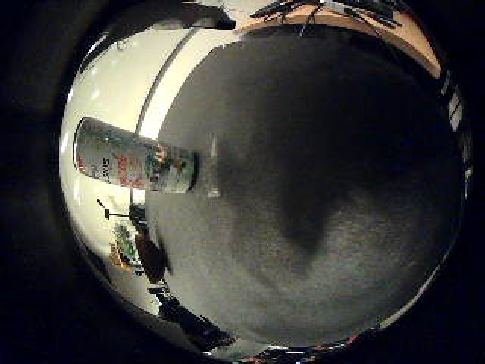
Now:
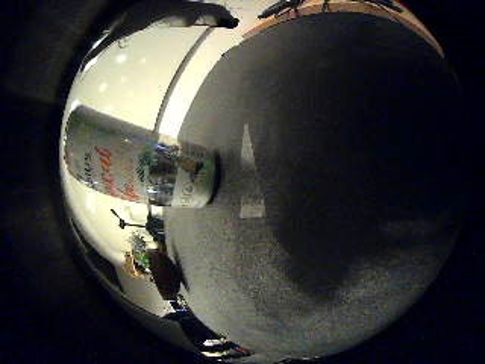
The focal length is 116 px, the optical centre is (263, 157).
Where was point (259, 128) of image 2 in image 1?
[221, 143]
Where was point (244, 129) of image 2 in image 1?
[213, 141]
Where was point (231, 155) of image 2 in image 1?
[204, 157]
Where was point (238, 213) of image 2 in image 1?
[207, 195]
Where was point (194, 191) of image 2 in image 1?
[180, 181]
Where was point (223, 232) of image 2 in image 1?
[198, 209]
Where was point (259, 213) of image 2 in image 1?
[217, 195]
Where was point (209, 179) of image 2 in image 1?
[190, 173]
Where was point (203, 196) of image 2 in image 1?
[186, 184]
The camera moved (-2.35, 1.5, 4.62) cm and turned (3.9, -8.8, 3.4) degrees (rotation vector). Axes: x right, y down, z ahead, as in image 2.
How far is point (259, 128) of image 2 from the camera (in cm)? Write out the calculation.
Same point in image 1: (221, 143)
Lens distortion: small
Corrected for the turn = (221, 143) rotated by (-3.9, 8.8, -3.4) degrees = (240, 153)
Disparity in y = 153 - 128 = 25 px
Pixels from centre = 153 - 157 = -4 px
Depth = (focal length * move down - pixels from centre * move ahead) / disparity = (116 * 1.5 - (-4) * 4.62) / 25 = (174 - (-18.48)) / 25 = 192.48 / 25 = 7.7 cm
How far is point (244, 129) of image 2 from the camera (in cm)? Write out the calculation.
Same point in image 1: (213, 141)
Lens distortion: small
Corrected for the turn = (213, 141) rotated by (-3.9, 8.8, -3.4) degrees = (233, 152)
Disparity in y = 152 - 129 = 23 px
Pixels from centre = 152 - 157 = -5 px
Depth = (focal length * move down - pixels from centre * move ahead) / disparity = (116 * 1.5 - (-5) * 4.62) / 23 = (174 - (-23.1)) / 23 = 197.1 / 23 = 8.6 cm
